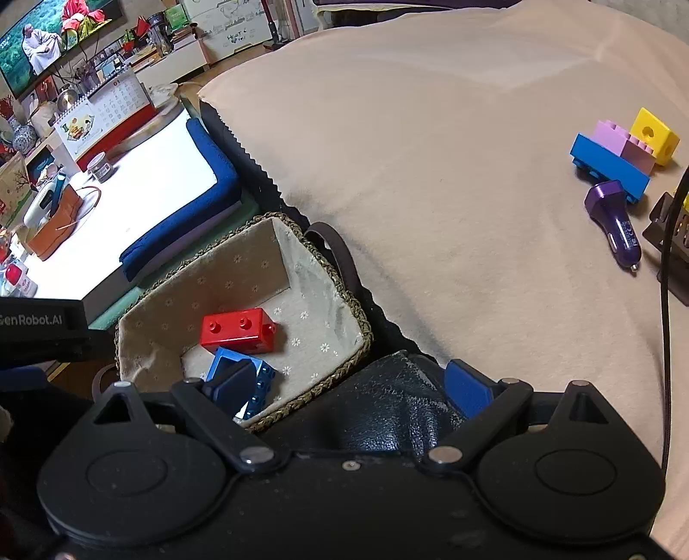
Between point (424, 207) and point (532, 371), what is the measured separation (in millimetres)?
128

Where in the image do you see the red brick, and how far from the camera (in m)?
(237, 330), 0.302 m

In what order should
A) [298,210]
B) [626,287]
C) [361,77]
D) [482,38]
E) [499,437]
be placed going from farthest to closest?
1. [482,38]
2. [361,77]
3. [298,210]
4. [626,287]
5. [499,437]

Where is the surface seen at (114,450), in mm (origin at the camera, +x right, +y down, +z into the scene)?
(-50, 34, 46)

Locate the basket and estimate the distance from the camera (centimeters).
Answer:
[345, 297], 24.7 centimeters

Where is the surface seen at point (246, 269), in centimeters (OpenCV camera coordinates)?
(-11.4, -1.6, 32.7)

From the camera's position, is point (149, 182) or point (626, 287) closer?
point (626, 287)

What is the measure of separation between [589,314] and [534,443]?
134 millimetres

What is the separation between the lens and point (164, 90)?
0.748 metres

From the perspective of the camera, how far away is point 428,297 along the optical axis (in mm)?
199

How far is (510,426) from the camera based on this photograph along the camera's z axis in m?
0.069

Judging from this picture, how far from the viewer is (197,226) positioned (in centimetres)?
40.3

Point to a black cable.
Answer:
(665, 276)

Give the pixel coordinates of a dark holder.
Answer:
(672, 241)

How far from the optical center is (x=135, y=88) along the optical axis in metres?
0.530

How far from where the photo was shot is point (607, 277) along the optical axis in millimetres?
150

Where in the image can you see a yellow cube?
[655,136]

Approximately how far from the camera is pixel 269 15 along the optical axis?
1.686 m

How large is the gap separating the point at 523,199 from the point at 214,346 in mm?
305

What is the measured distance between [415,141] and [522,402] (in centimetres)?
22.8

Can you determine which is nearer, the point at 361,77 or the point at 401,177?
the point at 401,177

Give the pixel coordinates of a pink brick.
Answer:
(622, 144)

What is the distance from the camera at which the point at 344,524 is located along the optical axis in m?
0.039
